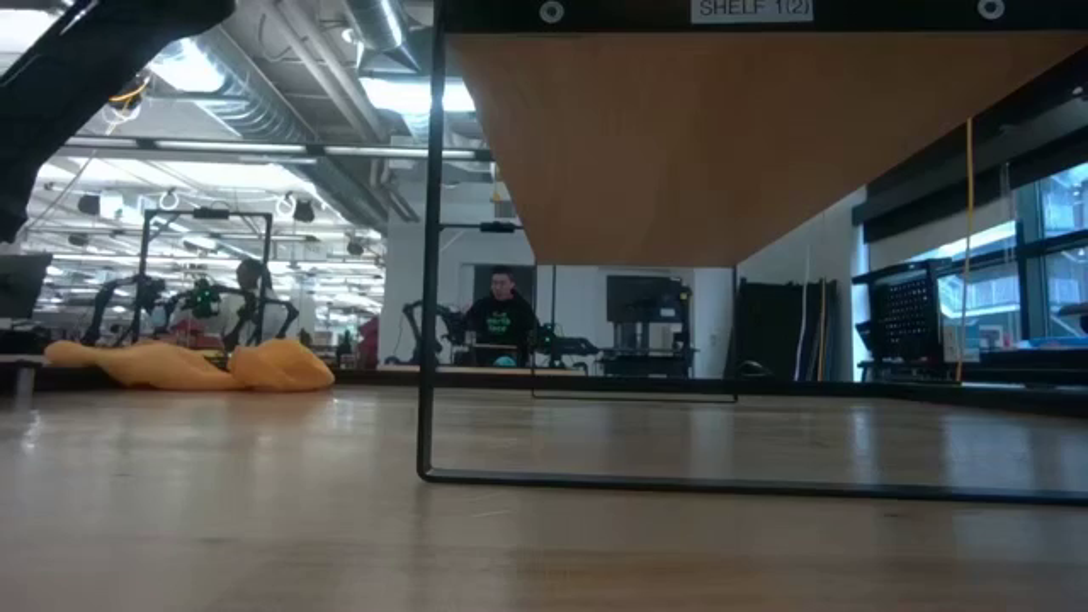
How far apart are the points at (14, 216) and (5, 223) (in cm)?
0.7
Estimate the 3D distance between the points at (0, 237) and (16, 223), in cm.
1.6
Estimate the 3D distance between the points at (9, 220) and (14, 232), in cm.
1.8
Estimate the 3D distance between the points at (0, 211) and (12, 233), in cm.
3.6
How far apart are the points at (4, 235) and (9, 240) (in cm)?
0.9
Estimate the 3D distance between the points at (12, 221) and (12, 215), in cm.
0.9
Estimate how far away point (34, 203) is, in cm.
41.7
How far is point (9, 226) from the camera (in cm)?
41.4
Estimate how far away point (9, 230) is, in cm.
41.6
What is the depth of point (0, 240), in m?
0.409
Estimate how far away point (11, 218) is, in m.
0.409
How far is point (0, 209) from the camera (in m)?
0.392
